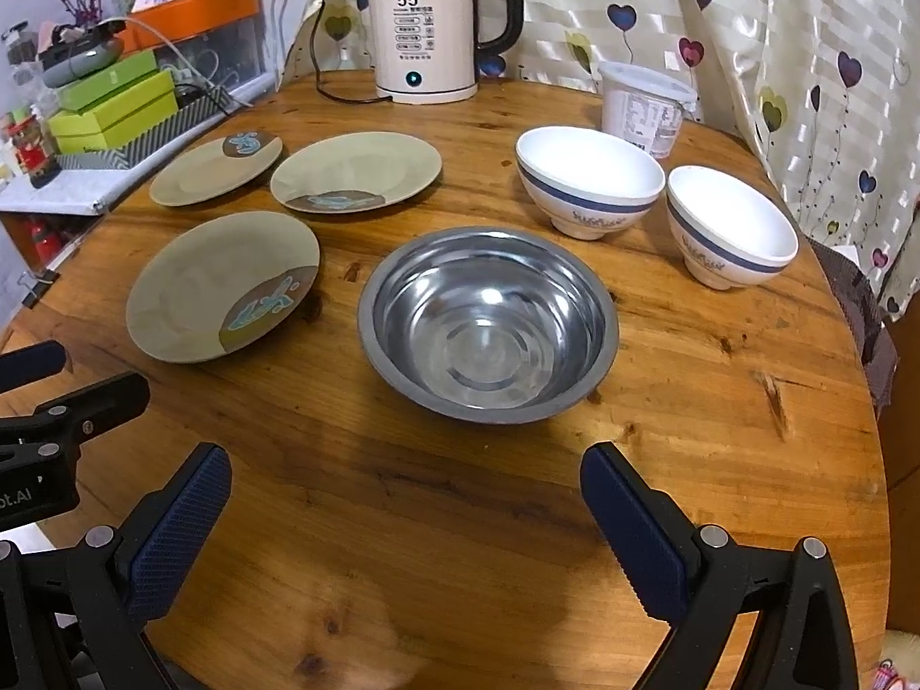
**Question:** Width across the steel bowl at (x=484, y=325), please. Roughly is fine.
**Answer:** 5 in

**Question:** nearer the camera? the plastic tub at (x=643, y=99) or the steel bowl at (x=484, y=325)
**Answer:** The steel bowl

